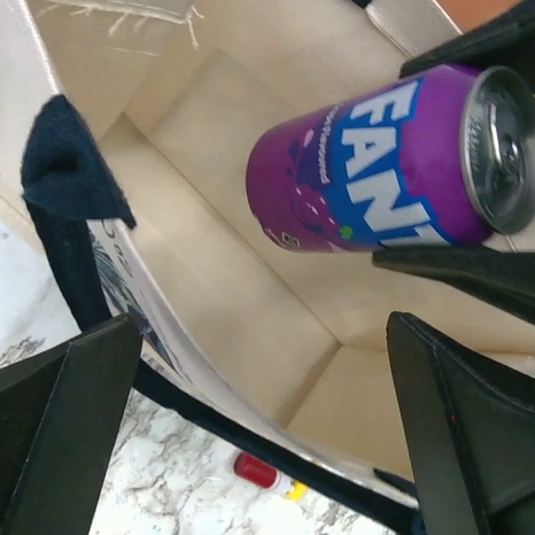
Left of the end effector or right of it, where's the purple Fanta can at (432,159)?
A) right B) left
A
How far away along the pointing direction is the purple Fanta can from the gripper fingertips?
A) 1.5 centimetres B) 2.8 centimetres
B
